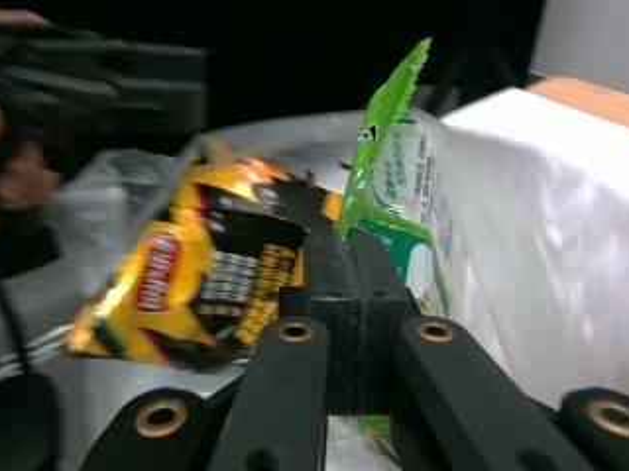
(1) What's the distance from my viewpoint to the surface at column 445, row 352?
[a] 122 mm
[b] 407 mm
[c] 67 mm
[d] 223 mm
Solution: c
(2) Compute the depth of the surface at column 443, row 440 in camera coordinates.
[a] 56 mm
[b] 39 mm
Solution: a
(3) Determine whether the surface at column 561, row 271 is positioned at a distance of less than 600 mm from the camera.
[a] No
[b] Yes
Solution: b
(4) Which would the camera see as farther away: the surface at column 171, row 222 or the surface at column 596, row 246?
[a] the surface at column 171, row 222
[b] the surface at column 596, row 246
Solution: b
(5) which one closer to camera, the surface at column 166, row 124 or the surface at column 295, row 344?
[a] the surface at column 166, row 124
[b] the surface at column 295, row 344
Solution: b
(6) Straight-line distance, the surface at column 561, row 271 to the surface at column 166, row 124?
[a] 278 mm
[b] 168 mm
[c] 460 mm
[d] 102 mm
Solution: a
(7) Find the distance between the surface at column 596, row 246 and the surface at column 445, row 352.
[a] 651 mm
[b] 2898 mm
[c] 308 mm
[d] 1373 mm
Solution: c
